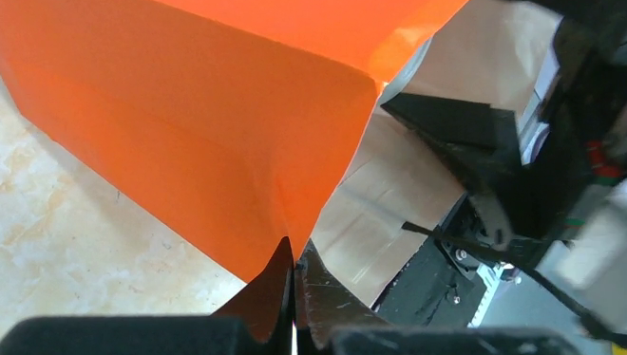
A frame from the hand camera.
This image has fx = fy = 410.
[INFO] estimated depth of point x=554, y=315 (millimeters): 595
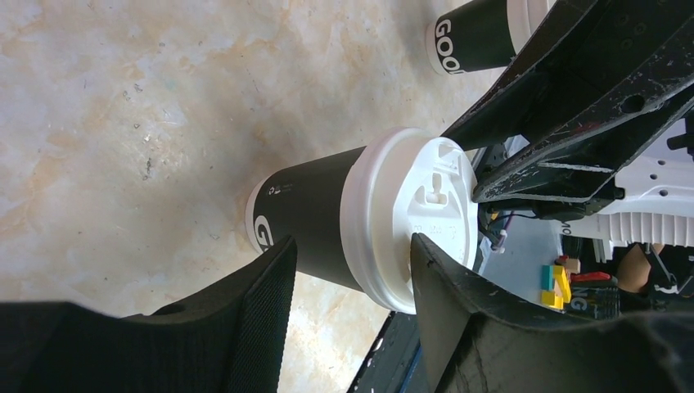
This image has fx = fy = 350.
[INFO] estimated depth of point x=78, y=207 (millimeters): 158
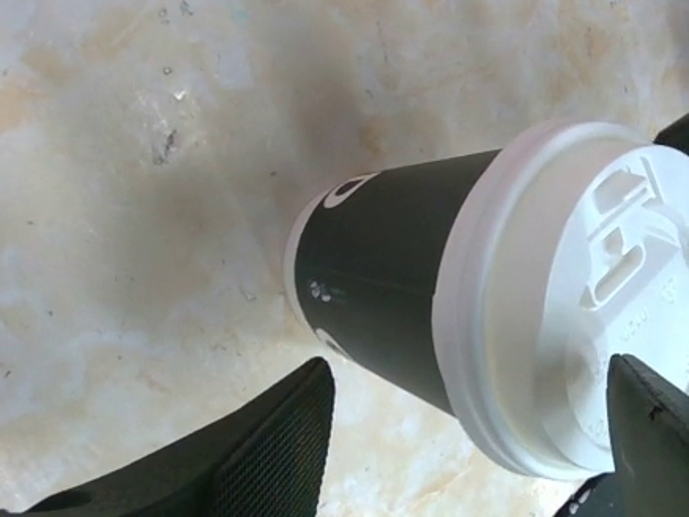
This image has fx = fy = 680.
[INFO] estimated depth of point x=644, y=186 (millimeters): 148
